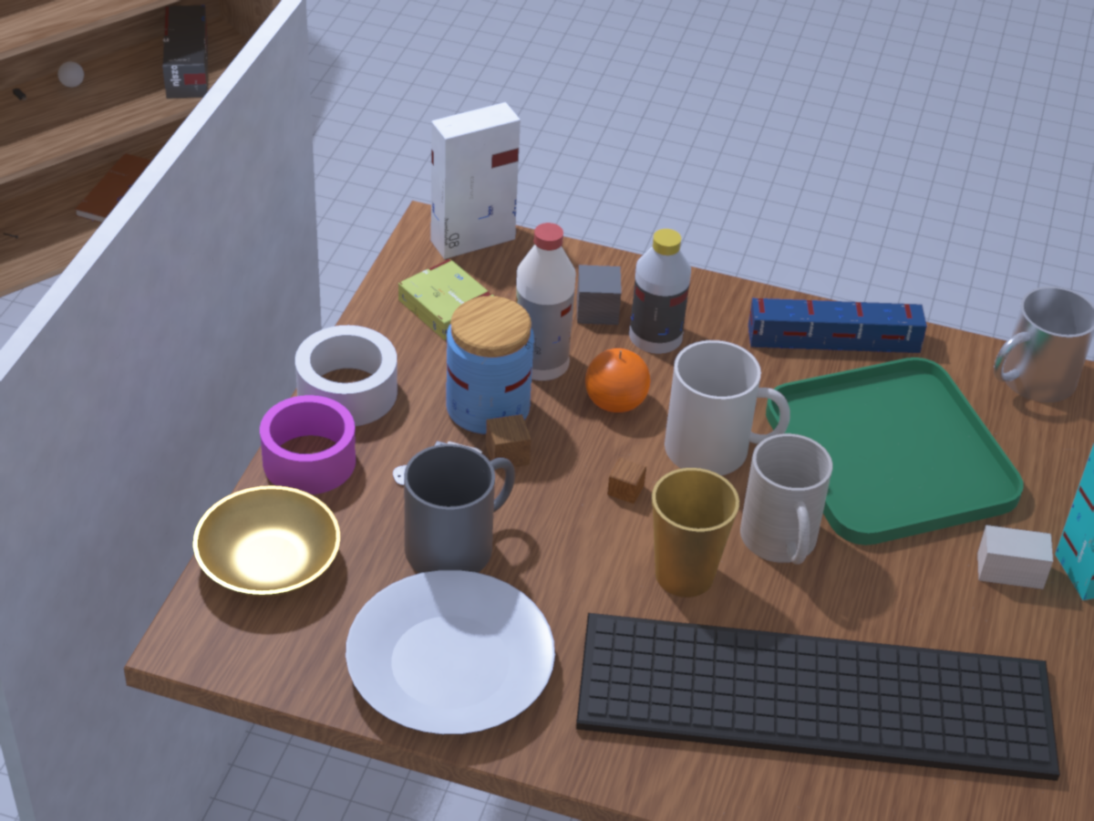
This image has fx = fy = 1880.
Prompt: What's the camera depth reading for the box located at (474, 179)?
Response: Approx. 2.1 m.

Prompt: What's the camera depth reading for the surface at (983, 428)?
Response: Approx. 2.0 m.

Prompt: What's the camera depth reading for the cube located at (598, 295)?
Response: Approx. 2.1 m.

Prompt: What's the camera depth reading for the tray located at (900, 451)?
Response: Approx. 2.0 m.

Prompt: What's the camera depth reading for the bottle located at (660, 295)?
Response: Approx. 2.0 m.

